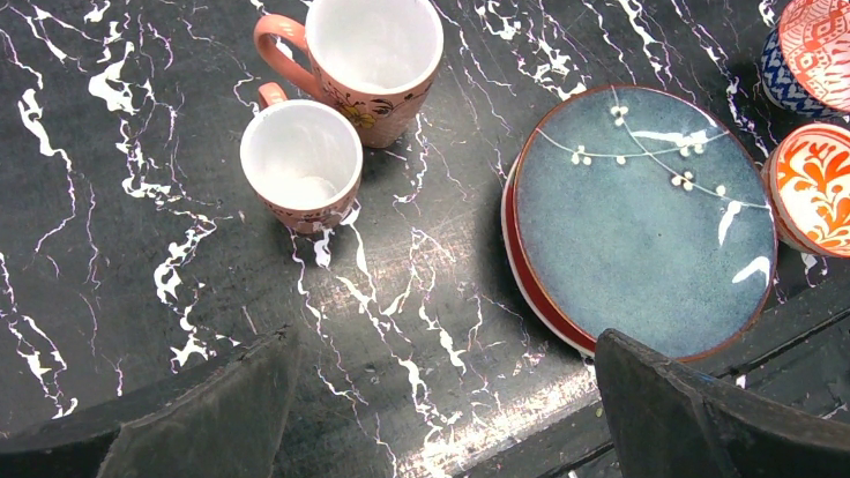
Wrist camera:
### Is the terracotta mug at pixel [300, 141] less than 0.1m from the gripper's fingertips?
No.

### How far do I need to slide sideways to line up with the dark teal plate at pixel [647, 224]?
0.15m to the right.

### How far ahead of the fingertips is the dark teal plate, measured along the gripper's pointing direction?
Roughly 0.19m.

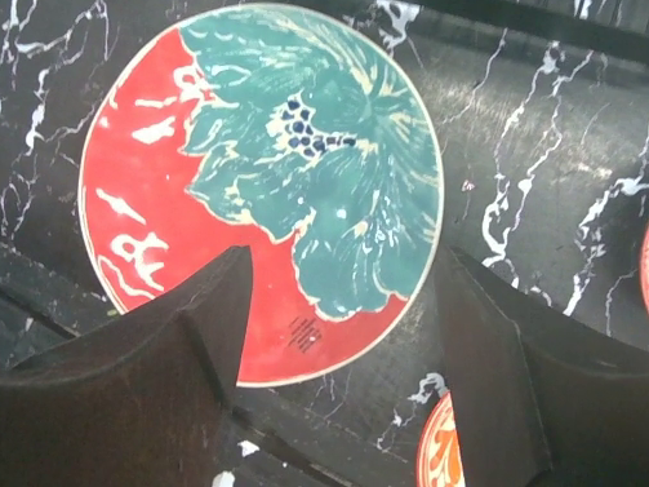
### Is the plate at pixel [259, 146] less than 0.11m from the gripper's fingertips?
No.

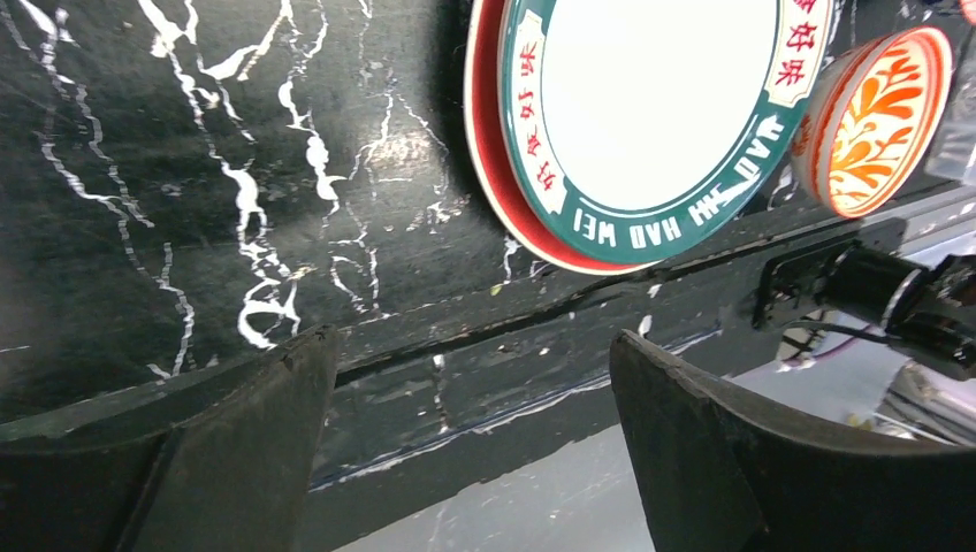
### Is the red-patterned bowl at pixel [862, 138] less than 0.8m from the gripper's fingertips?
Yes.

